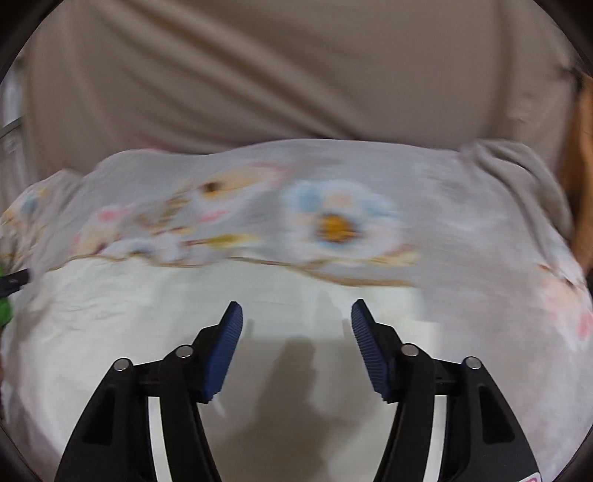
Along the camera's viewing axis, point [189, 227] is 13.1in out.
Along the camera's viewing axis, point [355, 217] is 12.1in out.
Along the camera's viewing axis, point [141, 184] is 16.5in out.
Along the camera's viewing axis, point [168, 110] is 15.0in out.
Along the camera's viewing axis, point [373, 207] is 12.5in out.
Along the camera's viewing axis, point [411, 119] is 15.1in out.
